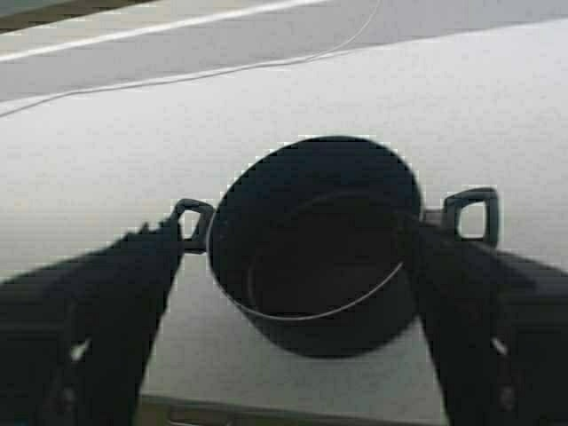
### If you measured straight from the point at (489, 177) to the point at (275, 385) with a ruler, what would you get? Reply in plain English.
Approximately 12.3in.

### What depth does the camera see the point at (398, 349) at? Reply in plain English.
Depth: 20.7in.

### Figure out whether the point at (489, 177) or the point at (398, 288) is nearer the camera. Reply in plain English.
It looks like the point at (398, 288) is nearer.

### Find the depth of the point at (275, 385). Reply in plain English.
The depth is 21.3in.

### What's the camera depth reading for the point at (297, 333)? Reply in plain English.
The point at (297, 333) sits about 20.1in away.

